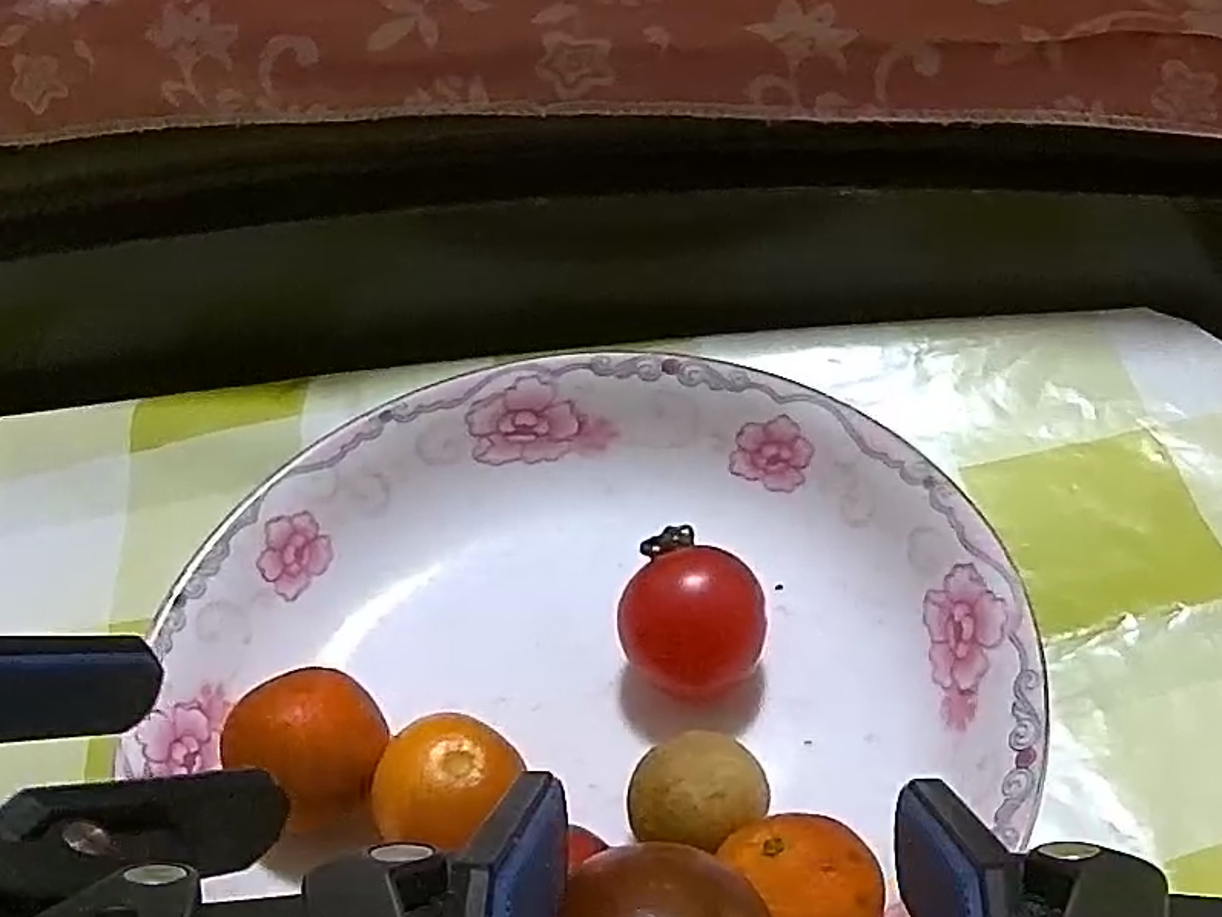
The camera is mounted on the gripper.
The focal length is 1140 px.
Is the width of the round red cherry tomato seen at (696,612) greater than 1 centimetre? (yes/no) yes
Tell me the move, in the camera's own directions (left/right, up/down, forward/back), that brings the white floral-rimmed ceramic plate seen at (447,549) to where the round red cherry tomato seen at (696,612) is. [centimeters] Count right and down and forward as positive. [+5.9, +1.1, -3.9]
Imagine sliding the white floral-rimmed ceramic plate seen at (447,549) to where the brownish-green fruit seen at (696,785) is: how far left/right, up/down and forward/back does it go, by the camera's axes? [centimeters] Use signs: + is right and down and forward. [+6.0, +4.0, -6.3]
